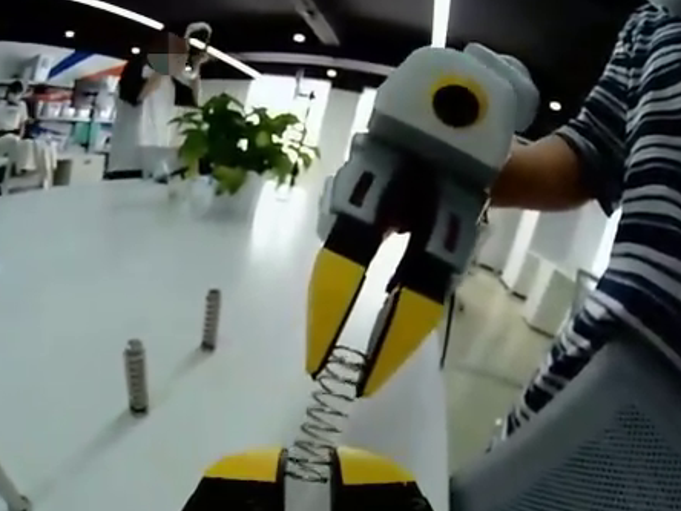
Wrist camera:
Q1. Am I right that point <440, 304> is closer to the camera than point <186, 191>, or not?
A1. Yes

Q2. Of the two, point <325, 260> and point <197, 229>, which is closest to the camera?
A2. Point <325, 260>

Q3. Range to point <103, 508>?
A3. ~4 in

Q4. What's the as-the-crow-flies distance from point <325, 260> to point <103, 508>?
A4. ~7 in

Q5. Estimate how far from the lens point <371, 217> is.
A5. ~6 in

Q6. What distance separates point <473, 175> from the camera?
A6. ~7 in

